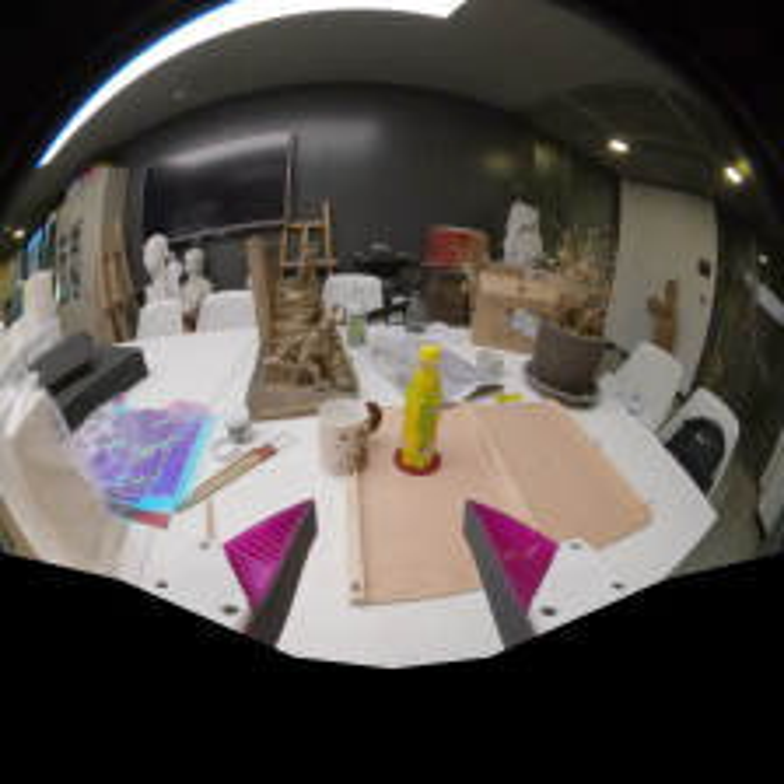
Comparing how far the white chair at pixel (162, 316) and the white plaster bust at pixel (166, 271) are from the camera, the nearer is the white chair.
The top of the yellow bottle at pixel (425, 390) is 22.3 cm above the work surface.
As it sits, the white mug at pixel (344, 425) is 11.2 cm tall.
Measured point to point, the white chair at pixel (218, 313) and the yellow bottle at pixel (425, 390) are 149.0 cm apart.
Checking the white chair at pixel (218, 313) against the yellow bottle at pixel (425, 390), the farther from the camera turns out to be the white chair.
